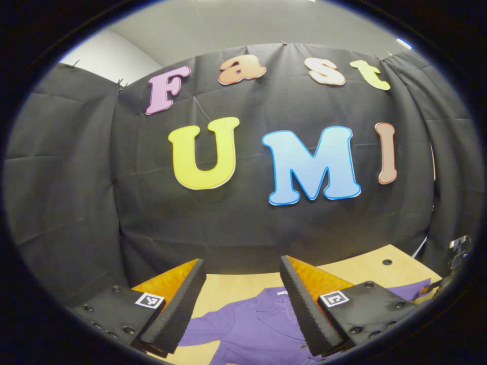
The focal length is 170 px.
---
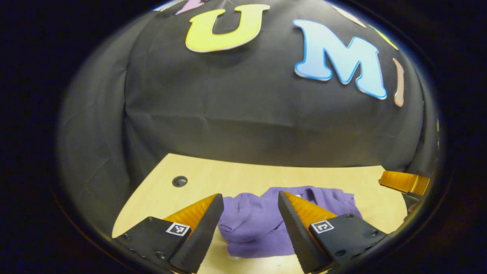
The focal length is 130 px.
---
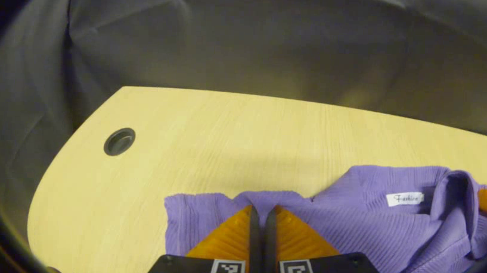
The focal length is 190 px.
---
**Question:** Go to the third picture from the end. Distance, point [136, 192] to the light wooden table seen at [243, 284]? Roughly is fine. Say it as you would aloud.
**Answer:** Thirty-one inches.

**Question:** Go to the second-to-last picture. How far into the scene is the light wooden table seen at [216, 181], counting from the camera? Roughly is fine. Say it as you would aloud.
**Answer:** Seventeen inches.

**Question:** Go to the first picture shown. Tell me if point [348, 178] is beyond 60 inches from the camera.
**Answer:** No.

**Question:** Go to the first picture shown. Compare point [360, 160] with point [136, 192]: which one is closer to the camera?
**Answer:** Point [360, 160].

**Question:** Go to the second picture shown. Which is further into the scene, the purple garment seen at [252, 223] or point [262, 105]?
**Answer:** Point [262, 105].

